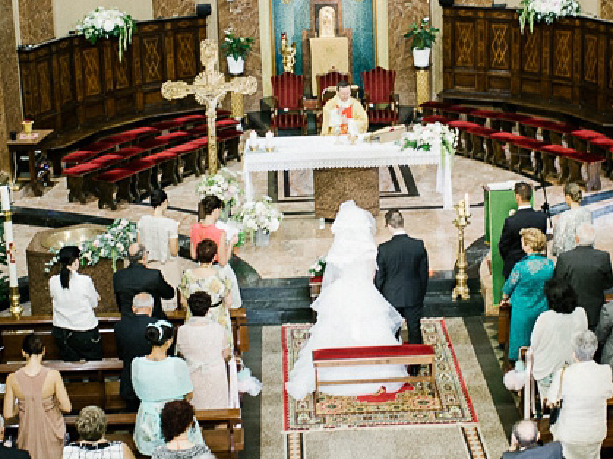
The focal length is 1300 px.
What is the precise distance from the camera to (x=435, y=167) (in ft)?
61.5

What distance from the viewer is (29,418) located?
898 cm

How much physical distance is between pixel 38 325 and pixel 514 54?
11.0 metres

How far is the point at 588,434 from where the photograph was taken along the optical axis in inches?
357

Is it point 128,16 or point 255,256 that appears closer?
point 255,256

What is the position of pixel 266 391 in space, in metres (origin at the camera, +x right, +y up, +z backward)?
(-0.36, -1.48, -12.13)

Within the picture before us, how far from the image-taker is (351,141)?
1560 centimetres

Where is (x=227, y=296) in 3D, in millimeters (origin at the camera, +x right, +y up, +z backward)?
(-688, -578, -11480)

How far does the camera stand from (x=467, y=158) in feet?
64.2

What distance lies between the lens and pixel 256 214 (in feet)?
48.3

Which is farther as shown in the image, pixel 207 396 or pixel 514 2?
pixel 514 2

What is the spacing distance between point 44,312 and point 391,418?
12.9 feet

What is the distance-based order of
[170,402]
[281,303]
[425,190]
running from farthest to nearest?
1. [425,190]
2. [281,303]
3. [170,402]

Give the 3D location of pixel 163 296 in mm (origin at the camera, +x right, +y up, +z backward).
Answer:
(-1181, -546, -10859)

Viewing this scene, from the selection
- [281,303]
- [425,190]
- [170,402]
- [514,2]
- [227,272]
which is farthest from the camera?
[514,2]

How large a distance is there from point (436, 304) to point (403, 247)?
2356 mm

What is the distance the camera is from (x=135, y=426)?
936 cm

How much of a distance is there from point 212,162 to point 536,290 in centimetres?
638

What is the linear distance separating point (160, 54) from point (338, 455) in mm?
11471

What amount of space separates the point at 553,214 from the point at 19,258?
6.52 meters

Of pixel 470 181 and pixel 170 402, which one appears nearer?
pixel 170 402

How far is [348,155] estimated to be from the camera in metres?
15.4

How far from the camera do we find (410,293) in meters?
11.8
